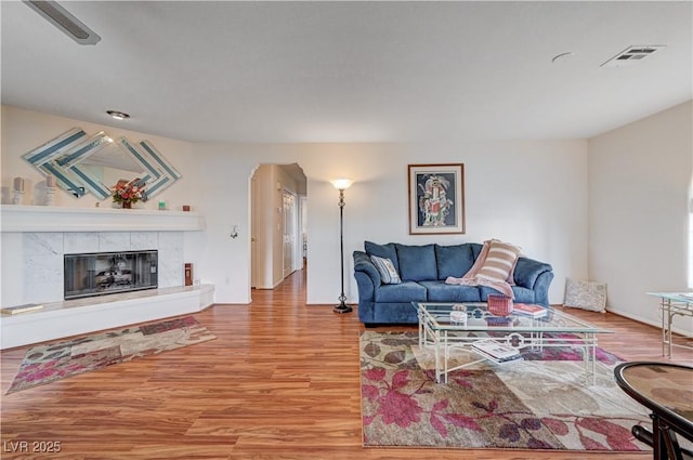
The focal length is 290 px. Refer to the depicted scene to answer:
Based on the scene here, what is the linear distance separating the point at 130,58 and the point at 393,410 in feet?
10.2

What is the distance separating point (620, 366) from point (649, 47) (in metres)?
2.22

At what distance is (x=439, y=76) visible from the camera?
2.42 metres

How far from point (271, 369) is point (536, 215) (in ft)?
13.5

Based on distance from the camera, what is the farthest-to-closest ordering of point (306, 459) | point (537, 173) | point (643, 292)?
point (537, 173) → point (643, 292) → point (306, 459)

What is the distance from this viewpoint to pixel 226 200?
14.4ft

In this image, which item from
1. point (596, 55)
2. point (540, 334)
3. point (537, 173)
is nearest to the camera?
point (596, 55)

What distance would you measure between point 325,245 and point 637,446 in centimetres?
352

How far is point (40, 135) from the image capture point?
3.26m

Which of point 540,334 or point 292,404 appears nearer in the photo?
point 292,404

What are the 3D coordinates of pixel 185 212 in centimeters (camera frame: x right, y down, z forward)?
(-227, -24, 410)

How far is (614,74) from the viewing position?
2.41m

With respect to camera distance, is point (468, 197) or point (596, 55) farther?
point (468, 197)

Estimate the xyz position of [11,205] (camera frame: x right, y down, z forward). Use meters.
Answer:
(-3.46, -0.26, 2.99)

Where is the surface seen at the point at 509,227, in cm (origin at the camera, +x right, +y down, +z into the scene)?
(240, -3, 427)

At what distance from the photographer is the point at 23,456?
148 cm

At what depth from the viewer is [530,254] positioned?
425cm

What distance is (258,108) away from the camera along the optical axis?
10.1 ft

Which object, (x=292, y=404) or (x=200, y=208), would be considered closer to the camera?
(x=292, y=404)

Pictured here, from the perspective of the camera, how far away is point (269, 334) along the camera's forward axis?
314cm

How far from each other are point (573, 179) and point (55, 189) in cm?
670

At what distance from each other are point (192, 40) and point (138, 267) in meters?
3.21

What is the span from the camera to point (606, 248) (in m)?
3.89
